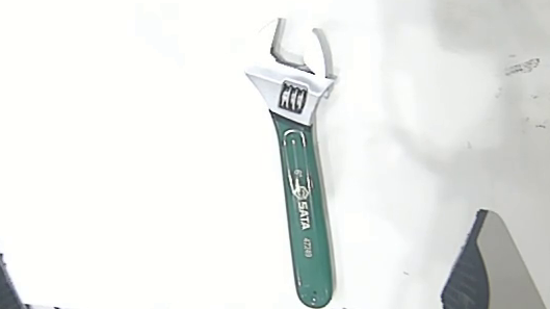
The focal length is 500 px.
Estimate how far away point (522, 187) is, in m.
0.226
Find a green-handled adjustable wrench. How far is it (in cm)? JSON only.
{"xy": [289, 84], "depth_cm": 23.5}
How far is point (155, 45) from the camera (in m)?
0.256
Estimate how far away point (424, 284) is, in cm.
26.0
